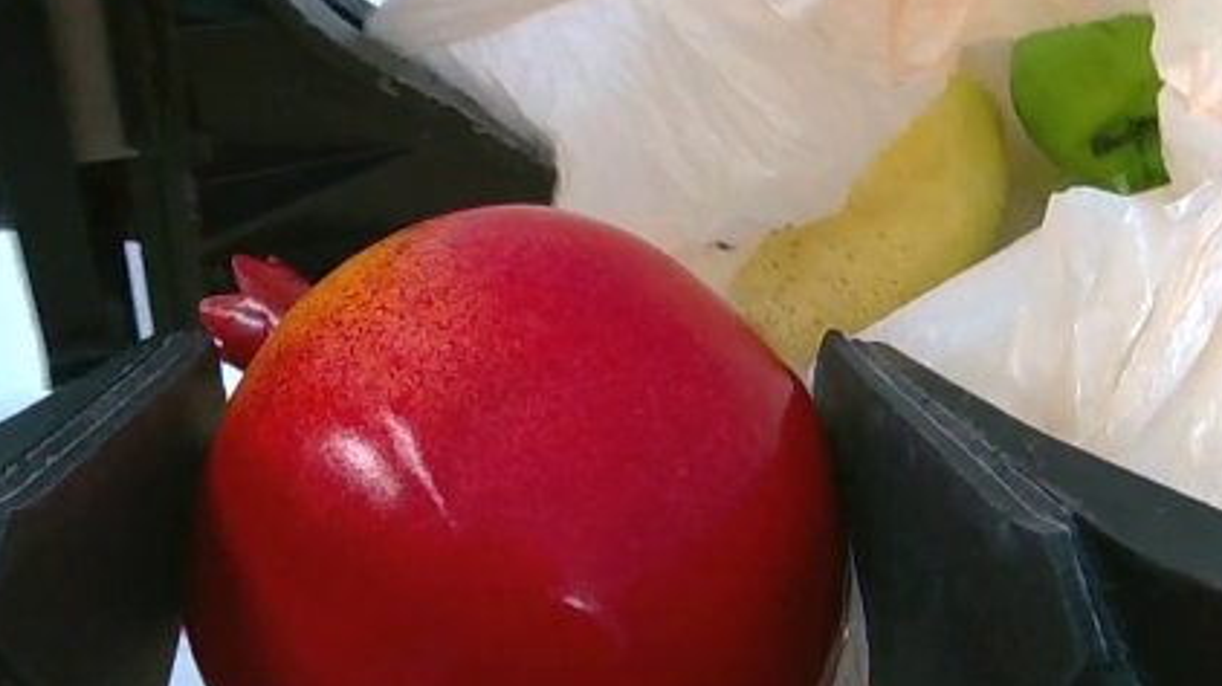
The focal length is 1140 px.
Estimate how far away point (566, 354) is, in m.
0.11
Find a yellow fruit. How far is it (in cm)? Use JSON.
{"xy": [907, 209], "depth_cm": 27.1}
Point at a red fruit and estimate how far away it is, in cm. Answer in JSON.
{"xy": [516, 513], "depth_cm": 10.3}
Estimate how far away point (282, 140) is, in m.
0.20
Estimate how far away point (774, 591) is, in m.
0.11
